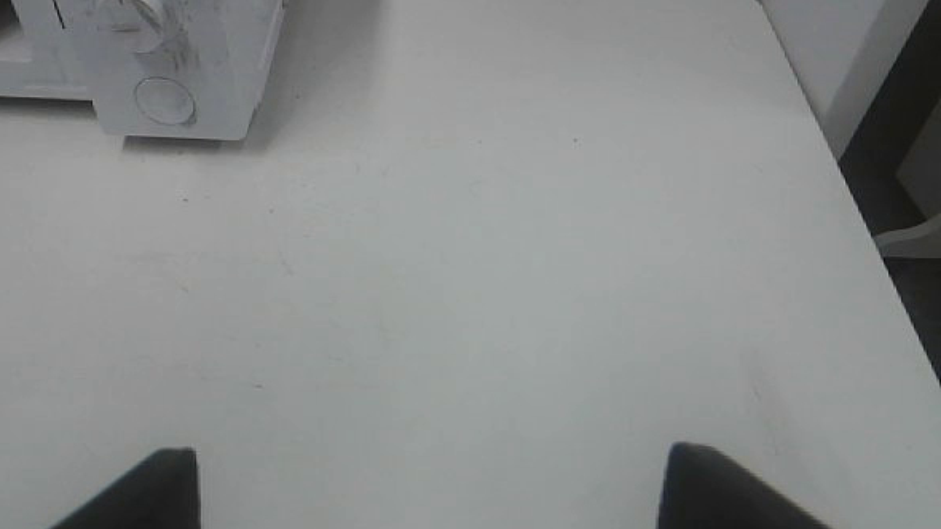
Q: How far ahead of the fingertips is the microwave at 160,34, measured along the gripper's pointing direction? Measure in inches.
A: 14.4
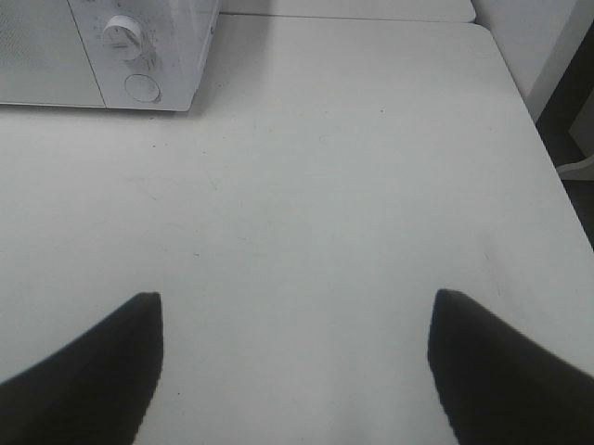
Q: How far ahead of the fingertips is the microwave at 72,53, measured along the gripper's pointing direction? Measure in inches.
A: 15.4
